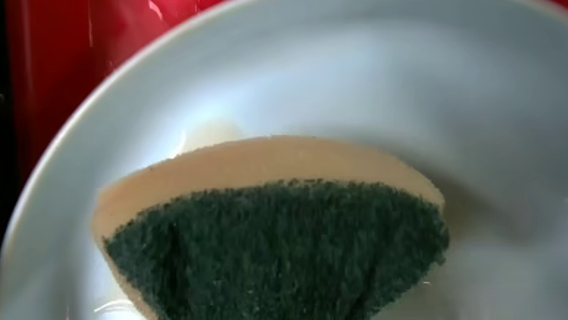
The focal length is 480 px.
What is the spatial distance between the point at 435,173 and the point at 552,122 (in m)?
0.03

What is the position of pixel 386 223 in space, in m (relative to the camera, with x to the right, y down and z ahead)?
(0.016, 0.010, 0.072)

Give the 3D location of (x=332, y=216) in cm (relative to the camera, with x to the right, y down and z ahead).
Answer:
(0.7, 0.8, 7.0)

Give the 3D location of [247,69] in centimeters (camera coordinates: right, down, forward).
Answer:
(-0.9, -2.1, 11.5)

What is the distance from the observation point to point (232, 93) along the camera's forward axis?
117 millimetres

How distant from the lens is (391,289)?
0.07 m

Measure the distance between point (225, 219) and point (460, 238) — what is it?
0.09 m

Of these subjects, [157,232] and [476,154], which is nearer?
[157,232]

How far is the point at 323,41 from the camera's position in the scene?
113 millimetres

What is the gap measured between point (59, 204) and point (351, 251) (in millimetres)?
81

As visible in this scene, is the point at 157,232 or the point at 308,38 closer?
the point at 157,232

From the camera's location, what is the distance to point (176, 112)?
11.7cm

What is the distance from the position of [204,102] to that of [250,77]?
0.01m

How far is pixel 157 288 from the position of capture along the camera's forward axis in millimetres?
70

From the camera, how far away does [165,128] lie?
118 mm

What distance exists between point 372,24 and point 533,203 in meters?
0.07

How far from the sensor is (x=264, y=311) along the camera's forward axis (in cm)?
6.9

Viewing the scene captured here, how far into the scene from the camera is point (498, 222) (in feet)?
0.43

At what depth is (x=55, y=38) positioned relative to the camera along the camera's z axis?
123 millimetres

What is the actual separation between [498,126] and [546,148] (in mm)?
14

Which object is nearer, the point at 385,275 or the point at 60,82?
the point at 385,275
